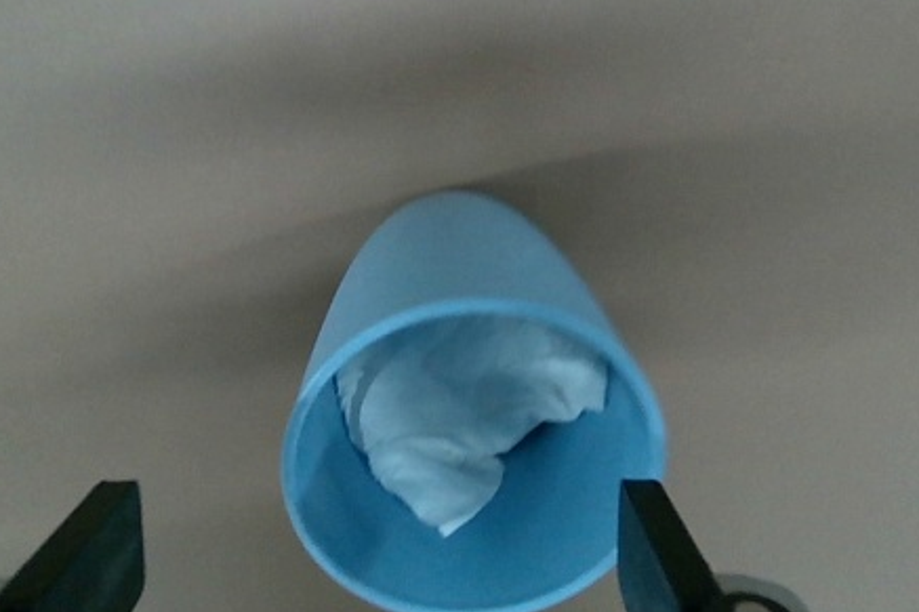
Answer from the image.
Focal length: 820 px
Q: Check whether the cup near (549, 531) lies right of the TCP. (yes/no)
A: yes
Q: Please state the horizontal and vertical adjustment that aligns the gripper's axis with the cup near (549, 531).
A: It's 3.9 cm right and 2.5 cm down in the gripper's frame.
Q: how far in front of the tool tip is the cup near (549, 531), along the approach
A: About 3.6 cm along the axis.
